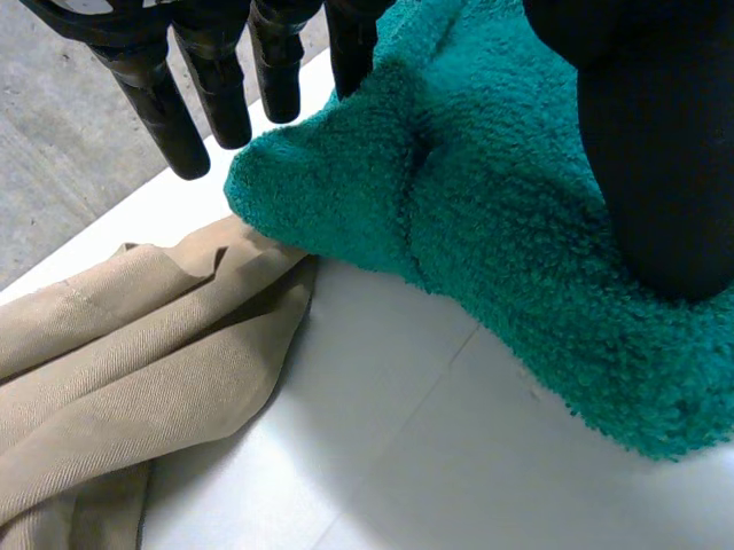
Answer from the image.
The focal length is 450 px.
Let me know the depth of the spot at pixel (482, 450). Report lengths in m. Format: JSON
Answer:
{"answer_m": 0.215}
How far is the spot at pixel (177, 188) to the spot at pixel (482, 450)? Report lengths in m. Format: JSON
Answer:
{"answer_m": 0.455}
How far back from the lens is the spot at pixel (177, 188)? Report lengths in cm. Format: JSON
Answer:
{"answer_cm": 52.3}
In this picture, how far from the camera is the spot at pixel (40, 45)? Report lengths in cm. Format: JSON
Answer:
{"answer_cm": 47.6}
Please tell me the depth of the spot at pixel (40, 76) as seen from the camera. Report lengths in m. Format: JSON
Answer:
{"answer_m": 0.481}
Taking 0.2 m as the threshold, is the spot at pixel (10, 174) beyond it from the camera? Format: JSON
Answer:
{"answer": true}
